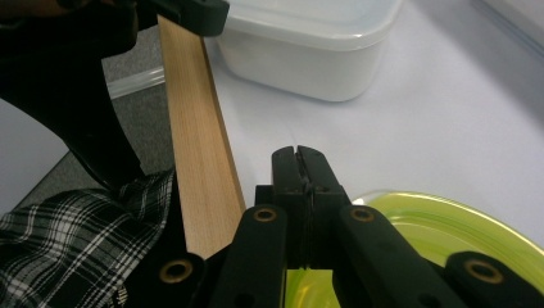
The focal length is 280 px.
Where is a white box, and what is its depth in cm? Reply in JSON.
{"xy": [300, 46], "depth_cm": 16.3}
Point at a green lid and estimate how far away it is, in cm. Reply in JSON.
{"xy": [444, 227], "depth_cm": 14.3}
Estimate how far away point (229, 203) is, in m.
0.196
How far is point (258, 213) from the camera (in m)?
0.072
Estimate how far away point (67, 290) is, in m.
0.209
